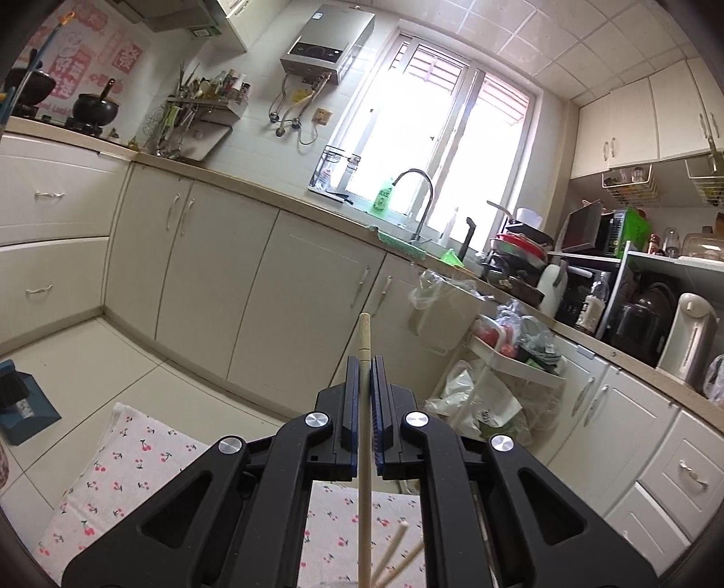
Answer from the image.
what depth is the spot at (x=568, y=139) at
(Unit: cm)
The camera is 122.3cm from the spot at (x=568, y=139).

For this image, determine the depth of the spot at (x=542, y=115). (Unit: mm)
1270mm from the camera.

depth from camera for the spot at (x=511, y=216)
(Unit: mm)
It's about 1256mm away.

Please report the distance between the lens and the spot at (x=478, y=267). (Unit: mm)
1411mm from the camera.

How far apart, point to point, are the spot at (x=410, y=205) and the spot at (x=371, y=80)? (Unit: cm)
It's about 84.9cm.

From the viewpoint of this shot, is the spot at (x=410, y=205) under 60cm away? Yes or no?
No

